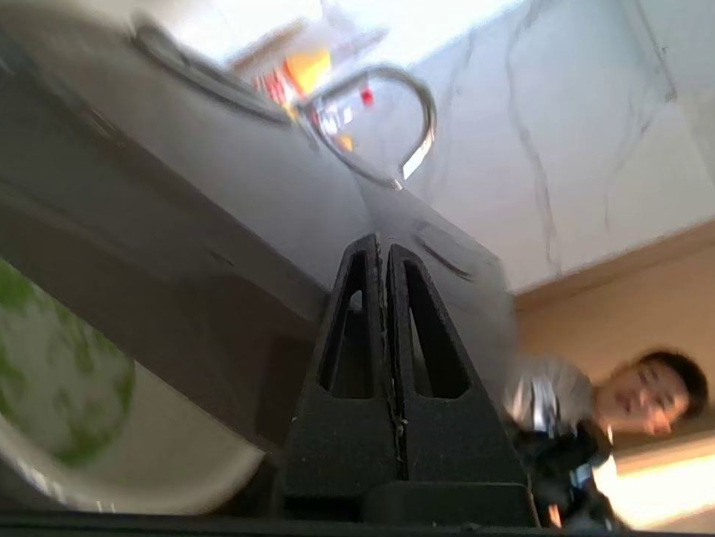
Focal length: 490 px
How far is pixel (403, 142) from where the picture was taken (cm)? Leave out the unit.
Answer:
100.2
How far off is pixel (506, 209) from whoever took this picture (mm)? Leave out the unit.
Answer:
1026
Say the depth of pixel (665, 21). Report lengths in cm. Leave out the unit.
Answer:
80.9
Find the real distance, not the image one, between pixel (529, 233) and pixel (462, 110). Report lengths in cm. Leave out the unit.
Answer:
29.0
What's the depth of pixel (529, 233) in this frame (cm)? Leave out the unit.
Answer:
102.1
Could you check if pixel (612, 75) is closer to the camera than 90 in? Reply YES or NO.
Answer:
YES
